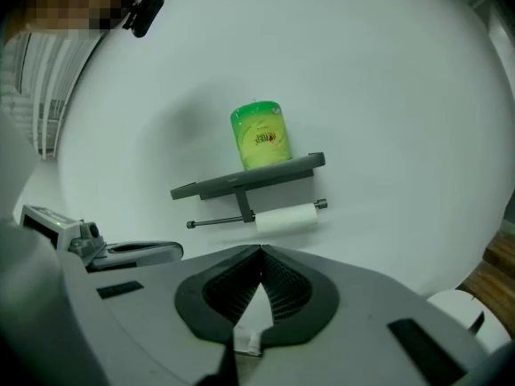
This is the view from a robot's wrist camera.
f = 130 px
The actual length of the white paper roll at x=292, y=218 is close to 10 centimeters.
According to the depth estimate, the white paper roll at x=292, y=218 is 22 centimeters from the camera.
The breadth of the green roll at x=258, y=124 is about 8 centimeters.
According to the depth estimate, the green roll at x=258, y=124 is 20 centimeters from the camera.
